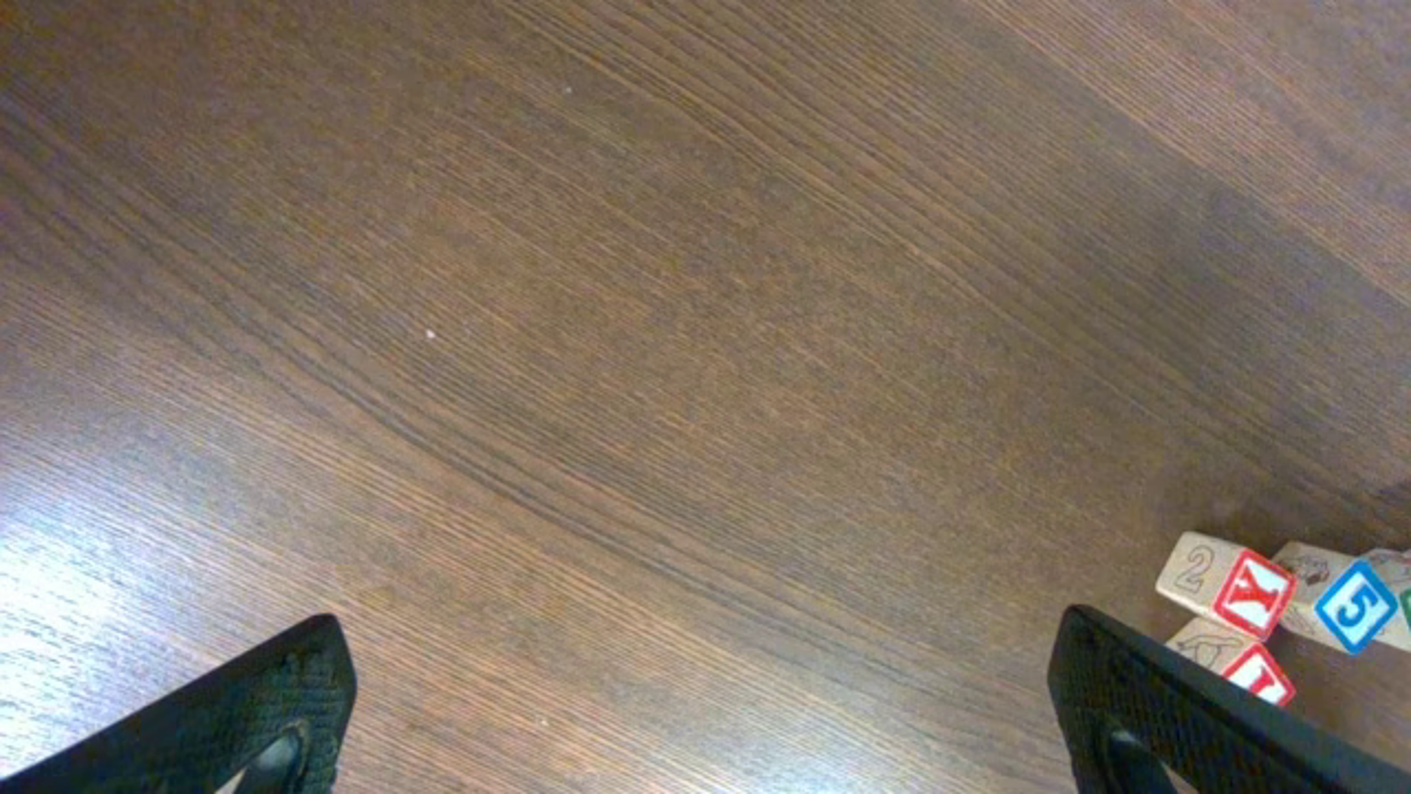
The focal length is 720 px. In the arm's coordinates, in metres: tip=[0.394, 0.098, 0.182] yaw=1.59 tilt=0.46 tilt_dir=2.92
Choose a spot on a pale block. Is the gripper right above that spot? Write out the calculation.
Pale block: pixel (1218, 581)
Where the gripper would land: (646, 477)
Offset right in the image ≈ 0.231 m
Offset up in the image ≈ -0.039 m
Image right, in the arm's axes = (cos(yaw), sin(yaw)) = (cos(1.59), sin(1.59)) = (-0.019, 1.000)
Image up, in the arm's axes = (-sin(yaw), cos(yaw)) = (-1.000, -0.019)
Move = offset right * image right + offset up * image up = 0.231 * (-0.019, 1.000) + (-0.039) * (-1.000, -0.019) = (0.035, 0.232) m
New position = tip + move = (0.394, 0.098) + (0.035, 0.232) = (0.429, 0.330) m
Length of the move = sqrt(0.035^2 + 0.232^2) = 0.235 m
Lined up (within 0.02 m)? 0.235 >= 0.02, so no
